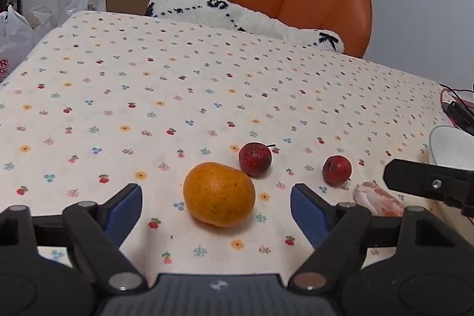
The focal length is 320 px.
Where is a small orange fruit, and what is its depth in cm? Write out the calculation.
Pixel: (217, 191)
Edge pixels: (183, 184), (253, 205)
Span in pixels = sqrt((253 - 183)^2 + (205 - 184)^2) = 73 px
Actual span ≈ 4.4 cm
Depth = focal length * actual span / span in pixels = 320 * 4.4 / 73 = 19.3 cm
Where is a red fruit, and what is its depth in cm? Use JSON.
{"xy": [337, 170], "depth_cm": 23.7}
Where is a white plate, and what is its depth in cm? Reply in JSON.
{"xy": [453, 147], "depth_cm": 30.5}
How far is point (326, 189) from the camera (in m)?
0.241
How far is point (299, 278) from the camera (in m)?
0.061
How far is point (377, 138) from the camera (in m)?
0.321
